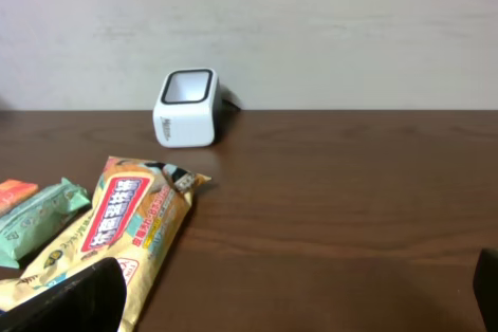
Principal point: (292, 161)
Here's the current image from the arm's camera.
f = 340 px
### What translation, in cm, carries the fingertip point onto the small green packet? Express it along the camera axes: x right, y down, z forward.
(-26.1, 3.5, 22.5)

